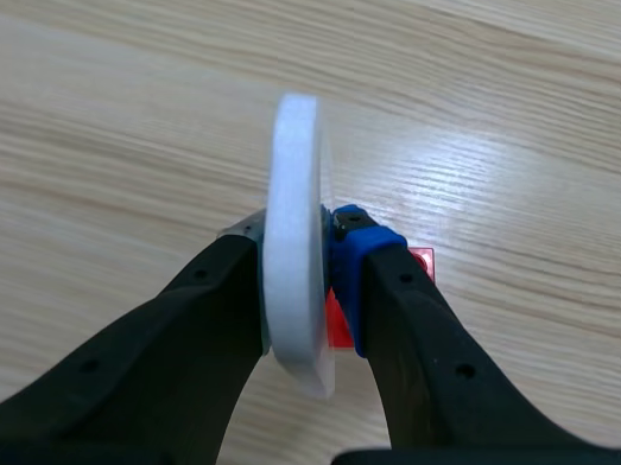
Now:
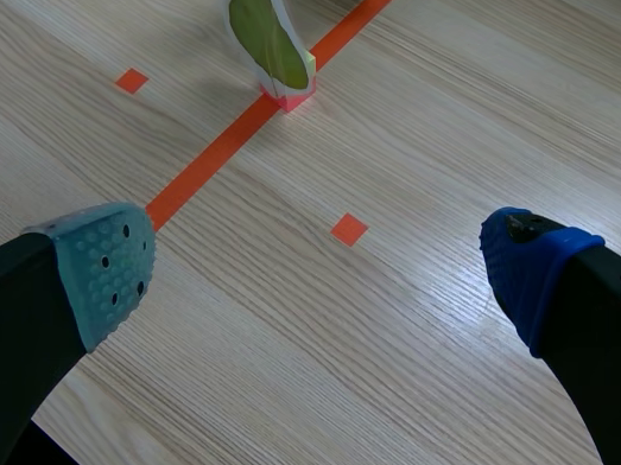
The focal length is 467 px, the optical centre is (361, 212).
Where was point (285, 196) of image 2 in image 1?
out of view
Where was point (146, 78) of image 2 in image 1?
out of view
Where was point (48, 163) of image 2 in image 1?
out of view
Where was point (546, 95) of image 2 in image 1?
[166, 131]
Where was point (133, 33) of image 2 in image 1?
out of view
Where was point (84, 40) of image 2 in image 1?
out of view
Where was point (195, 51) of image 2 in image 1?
out of view
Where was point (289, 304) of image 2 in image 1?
out of view
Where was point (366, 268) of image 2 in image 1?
out of view
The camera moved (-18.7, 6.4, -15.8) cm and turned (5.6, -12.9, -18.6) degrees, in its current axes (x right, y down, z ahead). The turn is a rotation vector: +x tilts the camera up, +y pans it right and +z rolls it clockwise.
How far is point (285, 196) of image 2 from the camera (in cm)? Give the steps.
Match in image 1: out of view, so can't triangulate
Depth by eye ~ 33.8 cm
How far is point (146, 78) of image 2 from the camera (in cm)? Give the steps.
Match in image 1: out of view, so can't triangulate
Depth by eye ~ 37.3 cm
